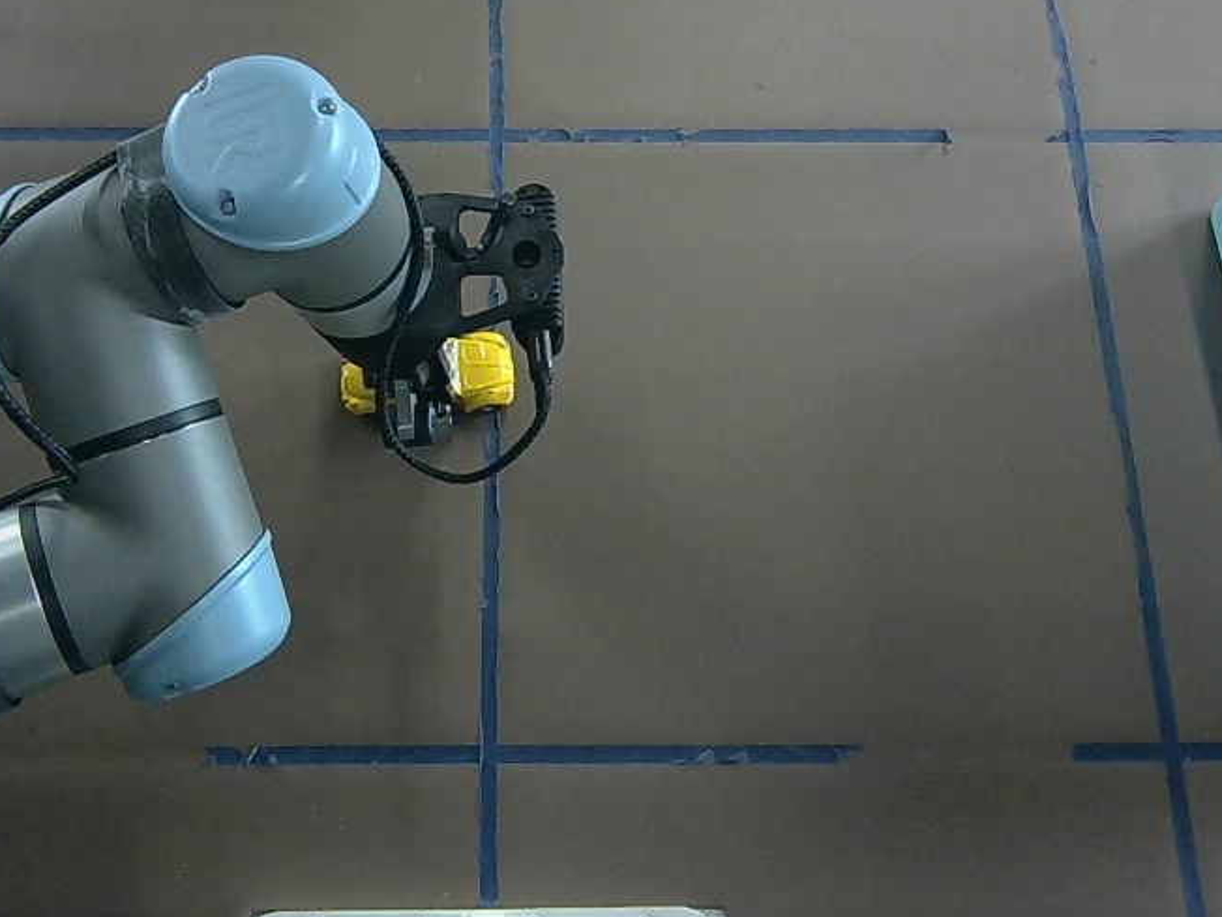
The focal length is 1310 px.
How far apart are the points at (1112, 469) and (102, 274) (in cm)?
62.3
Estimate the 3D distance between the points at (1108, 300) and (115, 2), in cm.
71.0
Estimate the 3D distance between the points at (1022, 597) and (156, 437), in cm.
53.3
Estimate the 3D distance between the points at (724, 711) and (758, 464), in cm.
15.0
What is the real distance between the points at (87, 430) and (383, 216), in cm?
14.9
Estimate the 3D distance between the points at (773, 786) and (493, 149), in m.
0.438
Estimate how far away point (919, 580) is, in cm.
79.4
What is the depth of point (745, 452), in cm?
82.0
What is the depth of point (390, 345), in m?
0.649
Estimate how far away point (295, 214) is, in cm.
50.9
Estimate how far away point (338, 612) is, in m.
0.786
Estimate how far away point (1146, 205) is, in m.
0.886
